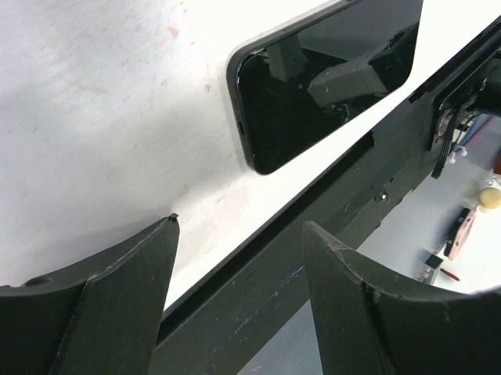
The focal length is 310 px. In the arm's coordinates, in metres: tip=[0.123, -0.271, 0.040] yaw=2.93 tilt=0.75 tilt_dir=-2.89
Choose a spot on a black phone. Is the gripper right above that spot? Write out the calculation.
Black phone: at (301, 81)
Going straight down, the gripper lands at: (207, 201)
Gap right in the picture ≈ 0.057 m
Gap up in the picture ≈ 0.056 m
Picture right, in the arm's axes = (cos(yaw), sin(yaw)) = (cos(2.93), sin(2.93)) = (-0.978, 0.210)
Picture up, in the arm's axes = (-sin(yaw), cos(yaw)) = (-0.210, -0.978)
Move = gap right × picture right + gap up × picture up = 0.057 × (-0.978, 0.210) + 0.056 × (-0.210, -0.978) = (-0.068, -0.043) m
Target = tip + move = (0.123, -0.271) + (-0.068, -0.043) = (0.055, -0.314) m
Distance to move = √((-0.068)² + (-0.043)²) = 0.080 m
Lined up (within 0.02 m)? 0.080 ≥ 0.02, so no
